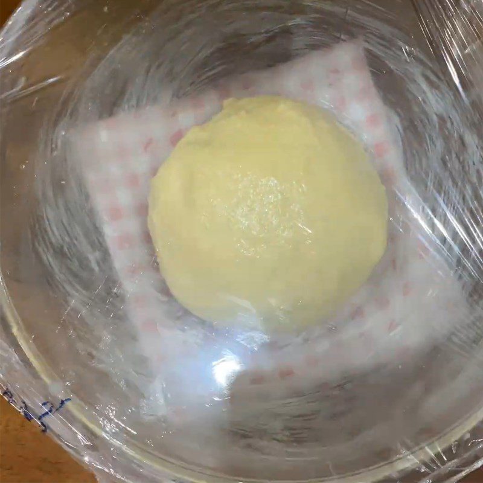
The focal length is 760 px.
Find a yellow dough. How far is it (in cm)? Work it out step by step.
Position in the image: (267, 216)
Edges: (160, 265), (372, 167)
Size in pixels = √((372 - 160)² + (265 - 167)²) = 234 px
Actual size ≈ 10.9 cm
Distance from the camera = focal length × actual size / size in pixels = 760 × 10.9 / 234 = 35.4 cm
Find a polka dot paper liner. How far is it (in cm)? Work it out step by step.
Position in the image: (299, 355)
Edges: (75, 137), (453, 319)
Size in pixels = √((453 - 75)² + (319 - 137)²) = 420 px
Actual size ≈ 21.1 cm
Distance from the camera = focal length × actual size / size in pixels = 760 × 21.1 / 420 = 38.2 cm
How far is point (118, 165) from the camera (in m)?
0.39
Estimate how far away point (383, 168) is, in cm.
39.6
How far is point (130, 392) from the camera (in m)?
0.36
